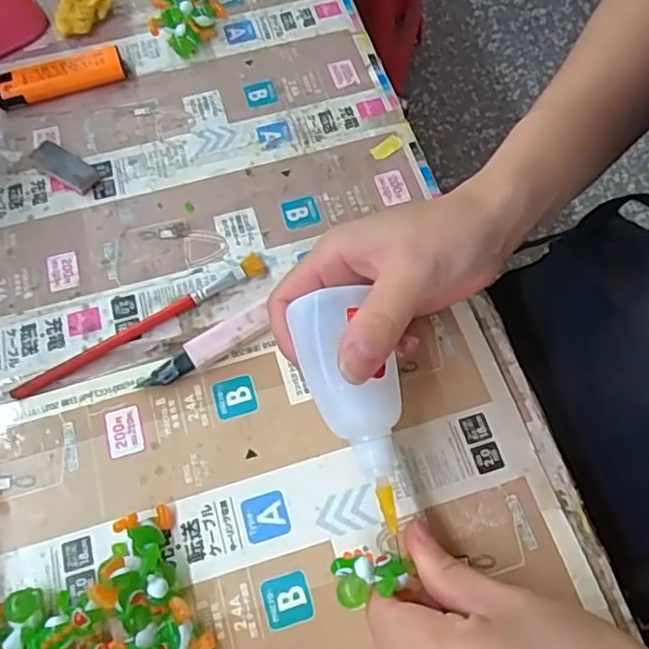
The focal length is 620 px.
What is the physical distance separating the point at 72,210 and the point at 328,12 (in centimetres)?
22.1

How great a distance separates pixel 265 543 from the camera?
278mm

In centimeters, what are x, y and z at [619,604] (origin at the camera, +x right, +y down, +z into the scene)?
(12.6, 12.0, 26.5)

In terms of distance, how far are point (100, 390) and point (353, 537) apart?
143mm

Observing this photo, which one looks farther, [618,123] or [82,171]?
[82,171]

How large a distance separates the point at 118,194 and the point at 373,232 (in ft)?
0.579

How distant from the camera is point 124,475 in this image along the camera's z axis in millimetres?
291

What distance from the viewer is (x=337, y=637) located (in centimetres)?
26.1

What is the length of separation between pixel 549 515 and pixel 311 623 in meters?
0.116

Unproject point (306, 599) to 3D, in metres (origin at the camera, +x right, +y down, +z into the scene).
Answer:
(-0.008, 0.118, 0.268)

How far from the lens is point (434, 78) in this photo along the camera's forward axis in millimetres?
1385

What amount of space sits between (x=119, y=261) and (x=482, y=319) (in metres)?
0.200

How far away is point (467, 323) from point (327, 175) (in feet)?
0.400

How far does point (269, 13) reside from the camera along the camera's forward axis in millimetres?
426

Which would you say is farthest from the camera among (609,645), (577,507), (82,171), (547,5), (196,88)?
(547,5)

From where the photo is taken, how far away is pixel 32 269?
0.341 metres

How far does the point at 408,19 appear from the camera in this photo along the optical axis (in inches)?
49.59

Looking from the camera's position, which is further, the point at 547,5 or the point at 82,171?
the point at 547,5

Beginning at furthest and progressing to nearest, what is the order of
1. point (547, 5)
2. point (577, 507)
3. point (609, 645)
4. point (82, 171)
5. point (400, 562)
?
point (547, 5) → point (82, 171) → point (577, 507) → point (400, 562) → point (609, 645)

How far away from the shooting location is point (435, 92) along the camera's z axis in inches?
53.81

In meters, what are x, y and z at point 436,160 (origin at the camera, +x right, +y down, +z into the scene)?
(0.230, -0.337, 1.279)

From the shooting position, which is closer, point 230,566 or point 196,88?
point 230,566

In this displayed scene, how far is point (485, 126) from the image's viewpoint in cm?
132.7
